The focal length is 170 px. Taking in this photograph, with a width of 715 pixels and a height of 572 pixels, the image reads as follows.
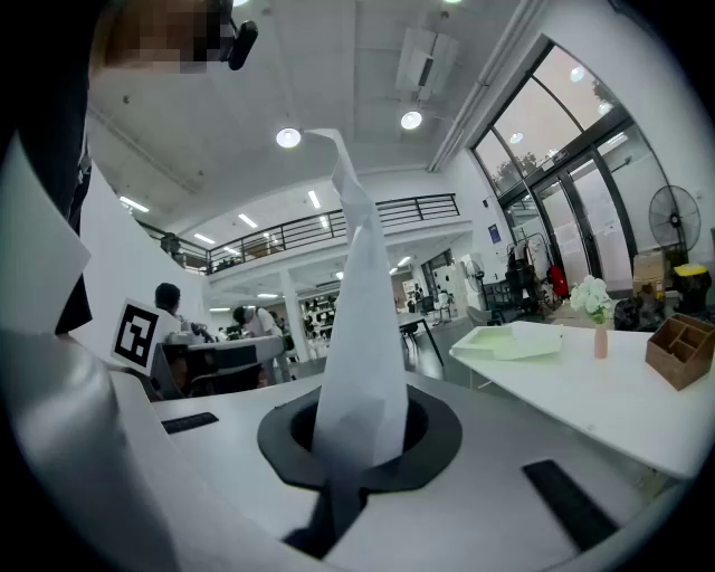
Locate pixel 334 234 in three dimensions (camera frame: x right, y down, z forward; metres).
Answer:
(-0.803, -1.317, 4.261)

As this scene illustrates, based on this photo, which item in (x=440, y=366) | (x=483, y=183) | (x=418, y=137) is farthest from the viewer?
(x=418, y=137)

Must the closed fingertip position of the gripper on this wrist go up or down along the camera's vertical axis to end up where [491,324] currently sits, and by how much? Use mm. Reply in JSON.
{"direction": "down", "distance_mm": 354}

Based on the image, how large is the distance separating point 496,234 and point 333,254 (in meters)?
4.08

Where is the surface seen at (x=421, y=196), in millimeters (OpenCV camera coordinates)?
(1643, -2587, 4477)

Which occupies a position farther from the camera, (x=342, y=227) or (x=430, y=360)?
(x=342, y=227)

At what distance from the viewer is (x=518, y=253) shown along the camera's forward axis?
9.018ft

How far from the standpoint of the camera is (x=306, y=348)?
3.77 meters

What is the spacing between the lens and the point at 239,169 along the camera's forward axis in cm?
371.7

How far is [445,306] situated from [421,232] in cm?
317.4

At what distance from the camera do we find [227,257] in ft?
13.74

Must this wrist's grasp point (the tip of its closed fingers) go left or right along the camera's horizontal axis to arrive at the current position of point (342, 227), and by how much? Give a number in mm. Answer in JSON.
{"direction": "left", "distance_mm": 605}

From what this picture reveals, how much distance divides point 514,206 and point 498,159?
1224 mm

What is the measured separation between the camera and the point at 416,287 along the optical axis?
274.19 inches

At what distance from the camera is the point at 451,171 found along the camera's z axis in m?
4.27

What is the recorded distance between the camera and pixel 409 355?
111.26 inches

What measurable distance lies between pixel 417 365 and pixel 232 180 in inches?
258.55

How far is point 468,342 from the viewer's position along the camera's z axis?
827 mm

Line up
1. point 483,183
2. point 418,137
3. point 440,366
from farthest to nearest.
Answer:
point 418,137
point 483,183
point 440,366

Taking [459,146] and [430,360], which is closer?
[430,360]

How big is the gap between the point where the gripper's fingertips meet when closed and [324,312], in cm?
442.7

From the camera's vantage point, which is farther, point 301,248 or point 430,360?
point 301,248

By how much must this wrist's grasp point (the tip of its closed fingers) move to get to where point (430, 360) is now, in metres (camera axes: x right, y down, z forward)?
(1.017, 1.124, 2.292)

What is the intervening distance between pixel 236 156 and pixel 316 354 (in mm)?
6227

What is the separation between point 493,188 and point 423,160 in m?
2.37

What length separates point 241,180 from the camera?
3839mm

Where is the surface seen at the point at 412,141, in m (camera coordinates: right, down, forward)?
(1.498, -4.542, 4.301)
